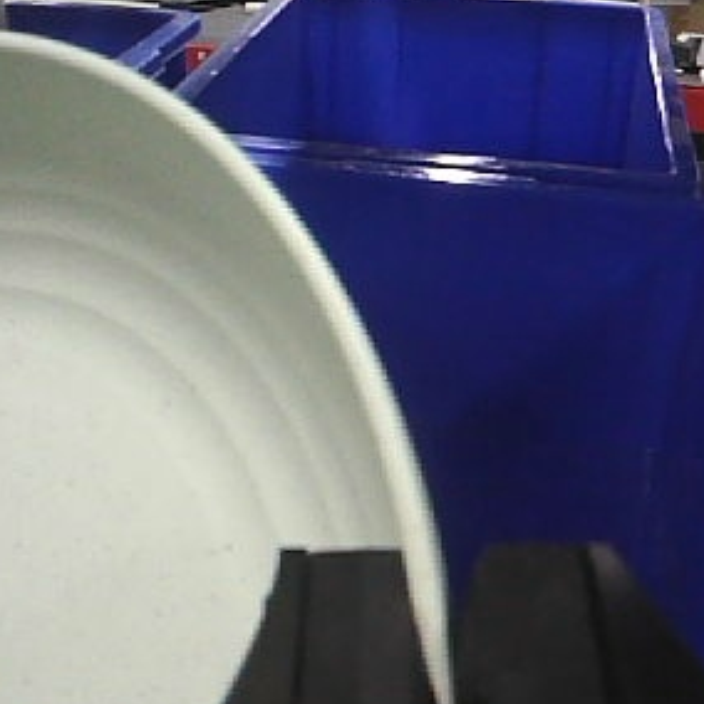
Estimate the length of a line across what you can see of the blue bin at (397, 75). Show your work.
Physical size ~ 33.9 cm
Opposite edges: (209, 60), (681, 100)
Size in pixels = sqrt((681 - 209)**2 + (100 - 60)**2) = 474 px
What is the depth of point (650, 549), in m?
0.70
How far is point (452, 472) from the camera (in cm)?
76.2
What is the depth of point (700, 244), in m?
0.72
